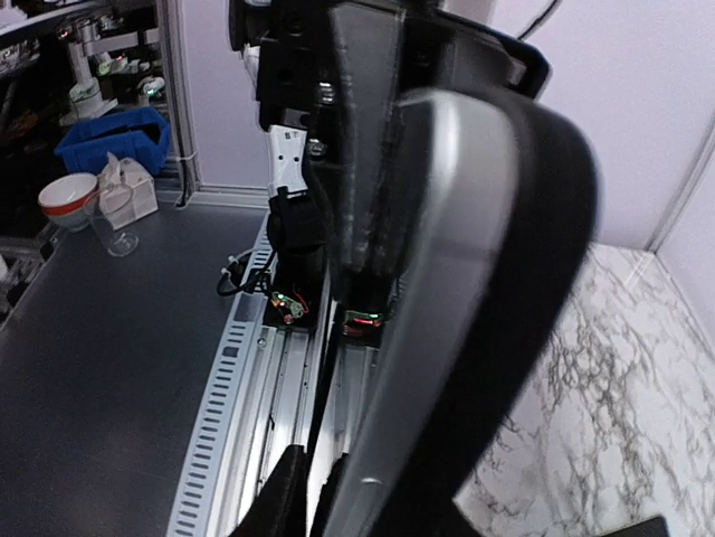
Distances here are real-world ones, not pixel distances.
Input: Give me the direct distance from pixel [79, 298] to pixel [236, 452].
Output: about 345 mm
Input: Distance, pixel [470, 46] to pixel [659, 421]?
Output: about 577 mm
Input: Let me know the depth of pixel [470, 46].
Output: about 93 mm
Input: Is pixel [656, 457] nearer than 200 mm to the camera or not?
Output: nope
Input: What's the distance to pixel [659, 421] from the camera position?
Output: about 390 mm
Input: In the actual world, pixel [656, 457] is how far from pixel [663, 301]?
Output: about 347 mm
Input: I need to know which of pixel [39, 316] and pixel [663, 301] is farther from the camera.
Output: pixel [663, 301]
